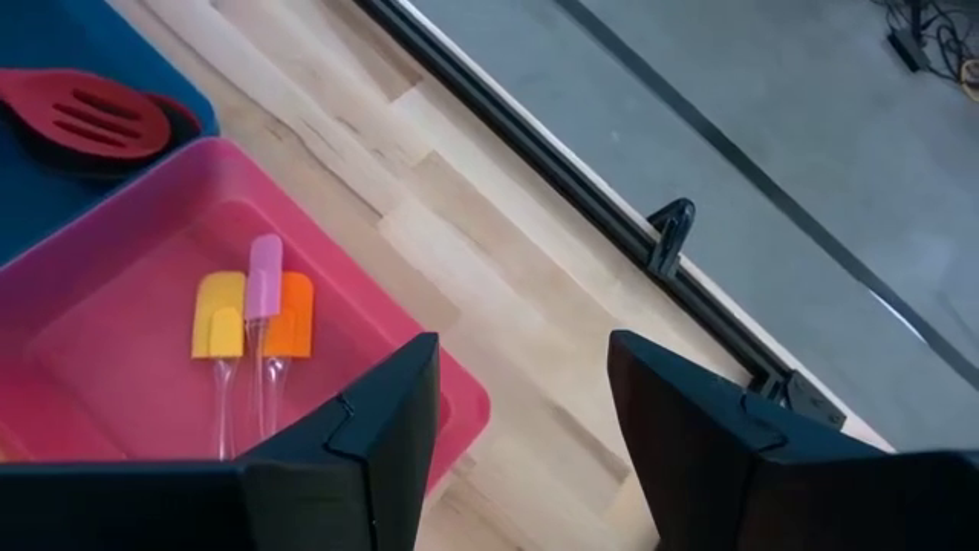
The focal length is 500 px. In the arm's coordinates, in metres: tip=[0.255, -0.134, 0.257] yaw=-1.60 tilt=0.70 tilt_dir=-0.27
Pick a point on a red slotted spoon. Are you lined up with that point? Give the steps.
Red slotted spoon: at (86, 112)
Going straight down, the gripper lands at: (427, 410)
Gap right in the picture ≈ -0.239 m
Gap up in the picture ≈ 0.185 m
Picture right, in the arm's axes = (cos(yaw), sin(yaw)) = (cos(-1.60), sin(-1.60)) = (-0.029, -1.000)
Picture up, in the arm's axes = (-sin(yaw), cos(yaw)) = (1.000, -0.029)
Move = gap right × picture right + gap up × picture up = -0.239 × (-0.029, -1.000) + 0.185 × (1.000, -0.029) = (0.192, 0.234) m
New position = tip + move = (0.255, -0.134) + (0.192, 0.234) = (0.447, 0.100) m
Distance to move = √(0.192² + 0.234²) = 0.303 m
Lined up (within 0.02 m)? 0.303 ≥ 0.02, so no
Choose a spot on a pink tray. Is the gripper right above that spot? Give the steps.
Pink tray: at (107, 391)
Going straight down, the gripper lands at: (427, 410)
Gap right in the picture ≈ -0.205 m
Gap up in the picture ≈ 0.008 m
Picture right, in the arm's axes = (cos(yaw), sin(yaw)) = (cos(-1.60), sin(-1.60)) = (-0.029, -1.000)
Picture up, in the arm's axes = (-sin(yaw), cos(yaw)) = (1.000, -0.029)
Move = gap right × picture right + gap up × picture up = -0.205 × (-0.029, -1.000) + 0.008 × (1.000, -0.029) = (0.014, 0.205) m
New position = tip + move = (0.255, -0.134) + (0.014, 0.205) = (0.269, 0.071) m
Distance to move = √(0.014² + 0.205²) = 0.205 m
Lined up (within 0.02 m)? 0.205 ≥ 0.02, so no
